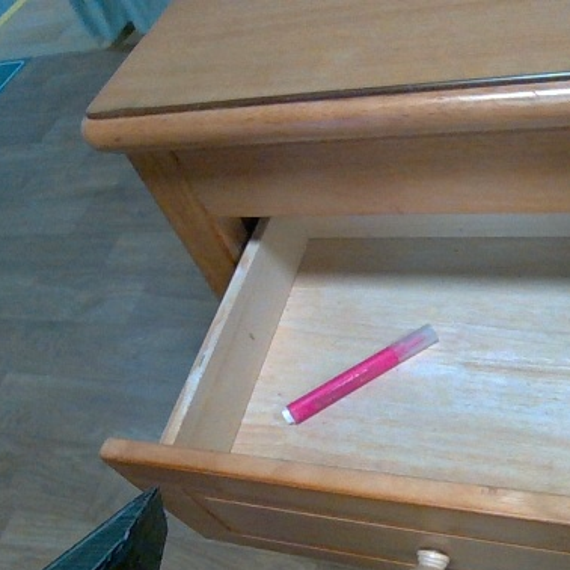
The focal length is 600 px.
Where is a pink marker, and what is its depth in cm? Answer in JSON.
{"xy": [418, 340], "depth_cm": 44.7}
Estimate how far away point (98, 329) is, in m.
1.032
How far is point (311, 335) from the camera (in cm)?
48.5
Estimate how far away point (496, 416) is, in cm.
41.0
